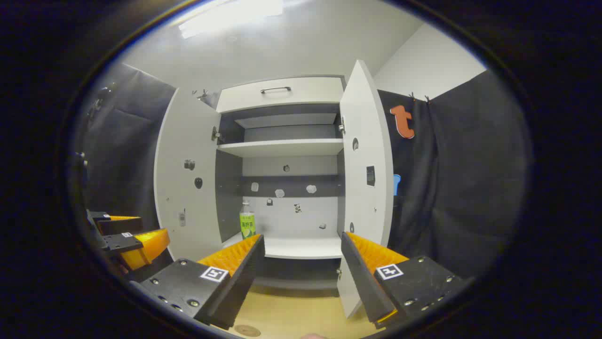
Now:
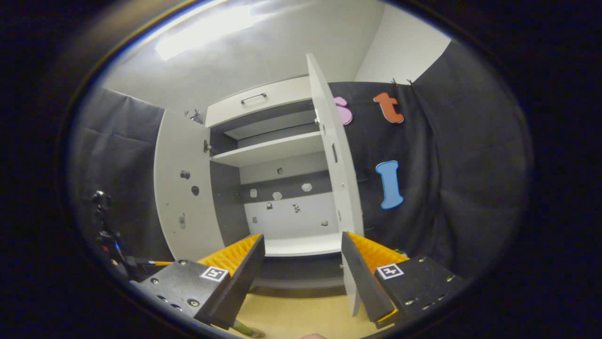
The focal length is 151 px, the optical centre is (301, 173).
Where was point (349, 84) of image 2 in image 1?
hidden
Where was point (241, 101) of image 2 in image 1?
[262, 91]
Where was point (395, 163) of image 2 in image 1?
[398, 177]
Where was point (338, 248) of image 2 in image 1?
[337, 253]
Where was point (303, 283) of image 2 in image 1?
[293, 283]
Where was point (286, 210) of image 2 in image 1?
[287, 208]
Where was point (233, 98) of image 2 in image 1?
[251, 85]
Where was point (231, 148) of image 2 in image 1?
[240, 138]
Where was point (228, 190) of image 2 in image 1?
[229, 182]
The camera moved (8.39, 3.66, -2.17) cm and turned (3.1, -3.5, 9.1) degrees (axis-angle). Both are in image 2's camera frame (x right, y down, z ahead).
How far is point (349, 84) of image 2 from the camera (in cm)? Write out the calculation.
Match in image 1: hidden, so can't triangulate
Depth by eye ≈ 89.5 cm
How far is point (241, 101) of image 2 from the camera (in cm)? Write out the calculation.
Match in image 1: (262, 91)
Lens distortion: too large to triangulate
Depth by eye ≈ 56.2 cm
